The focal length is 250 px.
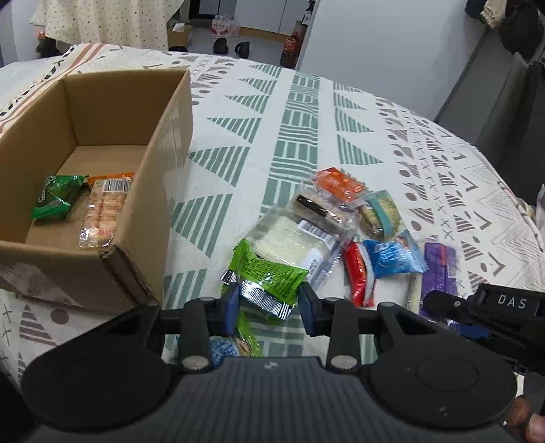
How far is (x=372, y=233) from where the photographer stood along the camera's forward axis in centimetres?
24.2

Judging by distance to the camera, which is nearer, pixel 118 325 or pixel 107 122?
pixel 118 325

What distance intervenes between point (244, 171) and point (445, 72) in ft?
5.014

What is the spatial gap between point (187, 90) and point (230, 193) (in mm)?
108

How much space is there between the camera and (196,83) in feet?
1.243

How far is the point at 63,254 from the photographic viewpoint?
0.078 m

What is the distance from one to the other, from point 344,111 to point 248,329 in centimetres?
38.6

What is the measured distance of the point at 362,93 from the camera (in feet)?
1.547

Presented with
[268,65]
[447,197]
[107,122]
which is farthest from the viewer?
[268,65]

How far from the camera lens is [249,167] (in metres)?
0.272

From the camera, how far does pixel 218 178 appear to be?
0.826ft

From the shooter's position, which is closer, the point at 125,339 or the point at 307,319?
the point at 125,339

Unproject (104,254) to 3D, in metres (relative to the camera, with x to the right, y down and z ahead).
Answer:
(-0.064, 0.011, 0.083)

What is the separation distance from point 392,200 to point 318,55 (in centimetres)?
129.7

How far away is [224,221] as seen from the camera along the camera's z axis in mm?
223

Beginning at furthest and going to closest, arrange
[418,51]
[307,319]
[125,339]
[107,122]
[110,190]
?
[418,51] → [107,122] → [110,190] → [307,319] → [125,339]

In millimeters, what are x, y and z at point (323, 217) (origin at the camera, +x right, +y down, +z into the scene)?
(43, -8, 202)

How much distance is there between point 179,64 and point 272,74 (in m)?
0.201

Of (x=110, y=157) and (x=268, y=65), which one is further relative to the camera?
(x=268, y=65)

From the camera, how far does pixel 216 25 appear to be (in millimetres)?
1794

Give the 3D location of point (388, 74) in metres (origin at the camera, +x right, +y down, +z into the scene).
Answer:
(0.680, -0.873, 1.145)

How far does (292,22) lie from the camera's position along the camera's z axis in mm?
1846

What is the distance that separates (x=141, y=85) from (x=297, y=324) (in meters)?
0.257
